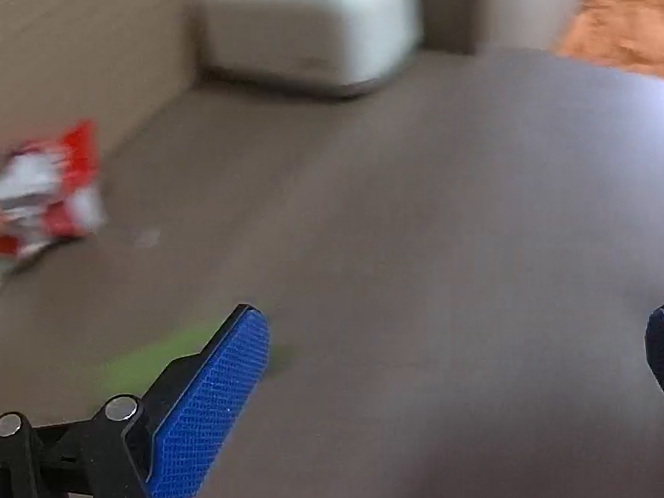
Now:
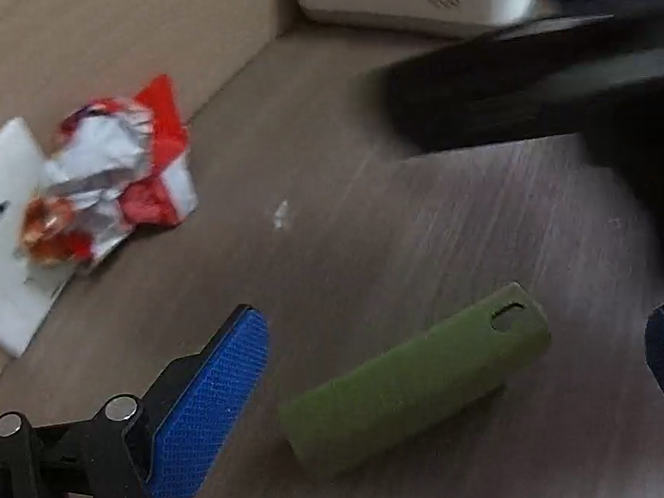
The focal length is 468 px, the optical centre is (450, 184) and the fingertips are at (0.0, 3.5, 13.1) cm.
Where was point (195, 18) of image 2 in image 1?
[114, 75]
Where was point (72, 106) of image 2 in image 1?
[15, 143]
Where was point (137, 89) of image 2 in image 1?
[66, 131]
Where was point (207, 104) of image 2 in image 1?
[124, 143]
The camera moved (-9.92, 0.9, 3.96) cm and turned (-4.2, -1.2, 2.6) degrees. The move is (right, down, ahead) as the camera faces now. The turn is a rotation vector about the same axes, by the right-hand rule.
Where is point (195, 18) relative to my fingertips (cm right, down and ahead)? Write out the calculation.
In image 1: (114, 75)
Lens distortion: too large to triangulate
Depth by eye: about 24.6 cm
Right of the camera: about -15.8 cm
Down from the camera: about -10.3 cm
Offset = (right, down, depth) - fingertips = (-15.8, -10.3, 24.6) - (0.0, 3.5, 13.1) = (-15.8, -13.8, 11.5) cm
Between the fingers? no
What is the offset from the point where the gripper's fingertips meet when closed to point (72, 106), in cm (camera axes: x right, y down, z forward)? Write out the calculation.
In image 1: (15, 143)
Lens distortion: too large to triangulate
Depth by eye: about 17.7 cm
Right of the camera: about -19.2 cm
Down from the camera: about -3.9 cm
Offset = (right, down, depth) - fingertips = (-19.2, -3.9, 17.7) - (0.0, 3.5, 13.1) = (-19.2, -7.4, 4.6) cm
Between the fingers? no
